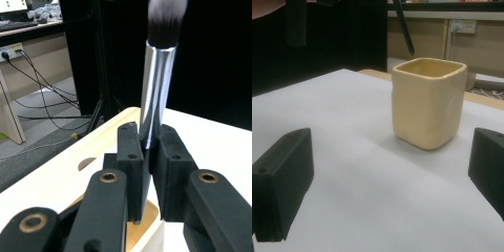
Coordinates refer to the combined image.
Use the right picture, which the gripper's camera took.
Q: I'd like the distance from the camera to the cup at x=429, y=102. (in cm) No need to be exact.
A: 29 cm.
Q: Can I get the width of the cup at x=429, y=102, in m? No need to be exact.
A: 0.10 m.
